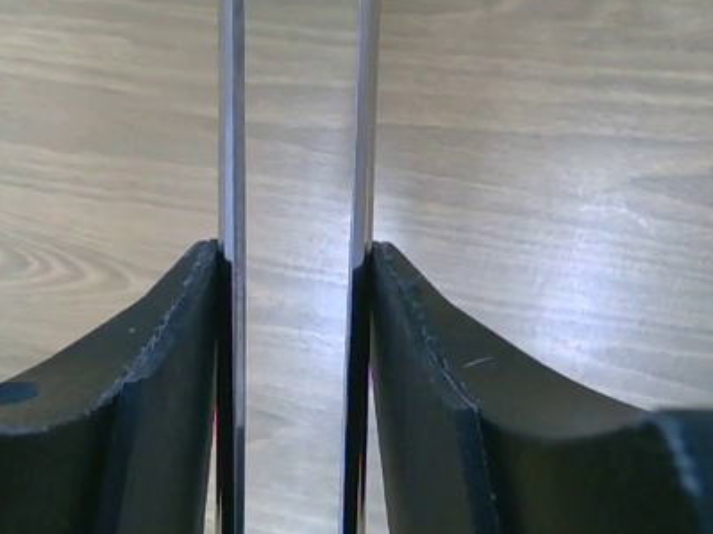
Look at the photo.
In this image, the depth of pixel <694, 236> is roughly 29 cm.
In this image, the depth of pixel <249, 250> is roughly 31 cm.
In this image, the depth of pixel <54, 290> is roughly 32 cm.
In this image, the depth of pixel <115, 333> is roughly 9 cm.
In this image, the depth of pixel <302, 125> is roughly 30 cm.
